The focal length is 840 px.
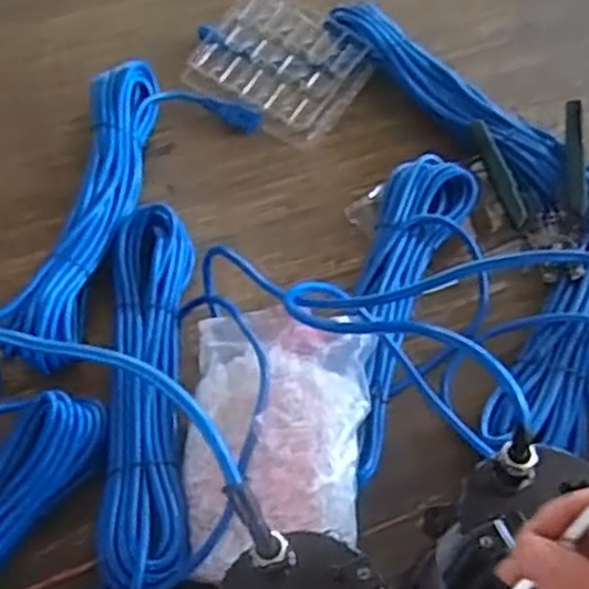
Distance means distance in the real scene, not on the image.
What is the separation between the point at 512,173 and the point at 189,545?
45.3 cm

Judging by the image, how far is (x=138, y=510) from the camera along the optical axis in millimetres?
617

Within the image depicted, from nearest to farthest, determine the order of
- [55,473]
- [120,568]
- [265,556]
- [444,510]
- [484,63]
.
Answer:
[265,556], [444,510], [120,568], [55,473], [484,63]

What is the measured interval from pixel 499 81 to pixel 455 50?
9.3cm

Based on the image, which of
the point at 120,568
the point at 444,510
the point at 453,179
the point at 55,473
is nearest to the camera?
the point at 444,510

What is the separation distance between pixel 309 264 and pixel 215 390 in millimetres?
208

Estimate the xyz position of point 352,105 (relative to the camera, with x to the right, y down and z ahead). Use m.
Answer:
(0.063, -0.202, 0.902)

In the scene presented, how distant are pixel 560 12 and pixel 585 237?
1.348 feet

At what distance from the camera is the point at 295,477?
0.591 m

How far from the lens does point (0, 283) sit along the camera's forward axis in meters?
0.797

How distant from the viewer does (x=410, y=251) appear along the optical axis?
30.06 inches

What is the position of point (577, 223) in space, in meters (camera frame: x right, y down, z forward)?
(0.260, -0.065, 0.766)

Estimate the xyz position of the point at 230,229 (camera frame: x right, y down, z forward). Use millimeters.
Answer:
(-63, -64, 832)

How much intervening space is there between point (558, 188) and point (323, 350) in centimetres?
29.6

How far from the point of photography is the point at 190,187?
86.2 cm

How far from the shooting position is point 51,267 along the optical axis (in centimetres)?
74.1

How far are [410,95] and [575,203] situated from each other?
218 mm

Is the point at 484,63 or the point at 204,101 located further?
the point at 484,63

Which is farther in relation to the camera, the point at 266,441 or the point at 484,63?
the point at 484,63

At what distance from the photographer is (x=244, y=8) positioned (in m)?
0.937

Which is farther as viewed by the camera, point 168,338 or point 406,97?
point 406,97

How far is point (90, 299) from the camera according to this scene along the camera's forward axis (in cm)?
77.7

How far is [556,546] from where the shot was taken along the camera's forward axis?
13.14 inches
